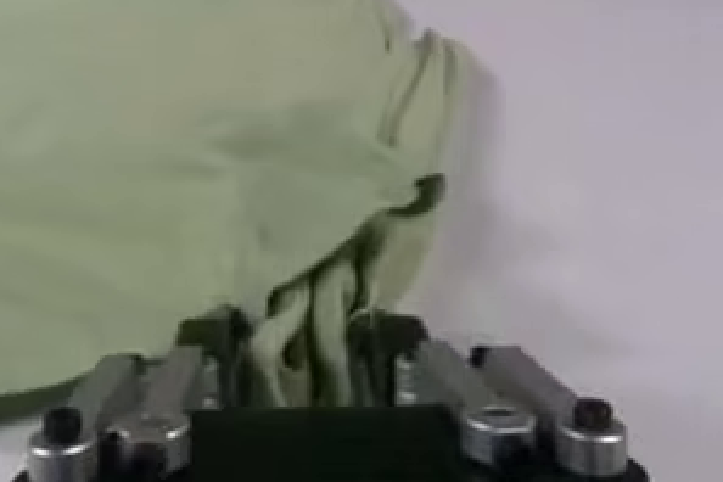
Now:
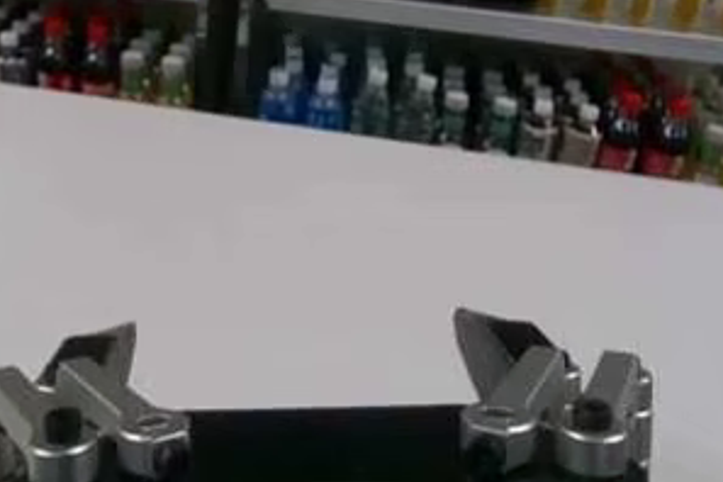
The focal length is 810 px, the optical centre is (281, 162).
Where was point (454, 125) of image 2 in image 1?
out of view
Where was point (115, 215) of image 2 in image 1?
[125, 80]
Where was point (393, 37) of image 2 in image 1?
out of view
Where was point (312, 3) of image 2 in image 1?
out of view
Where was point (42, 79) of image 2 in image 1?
out of view
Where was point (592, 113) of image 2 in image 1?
out of view
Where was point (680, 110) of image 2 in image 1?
out of view
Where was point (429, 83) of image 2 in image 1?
out of view
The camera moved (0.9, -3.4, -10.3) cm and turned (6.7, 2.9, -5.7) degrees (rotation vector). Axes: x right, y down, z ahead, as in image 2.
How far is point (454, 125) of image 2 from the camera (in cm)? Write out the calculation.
Match in image 1: out of view, so can't triangulate
Depth: about 135.7 cm
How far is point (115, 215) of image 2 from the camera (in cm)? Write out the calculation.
Match in image 1: (125, 80)
Lens distortion: small
With the camera's turn undone = (125, 80) rotated by (-6.7, -2.9, 5.7) degrees = (87, 157)
Parallax in y = 157 - 215 = -58 px
Pixels from centre = 157 - 162 = -5 px
Depth = (focal length * move down - pixels from centre * move ahead) / parallax = (810 * (-3.4) - (-5) * (-10.3)) / (-58) = (-2754 - 51.5) / (-58) = -2805.5 / (-58) = 48.4 cm
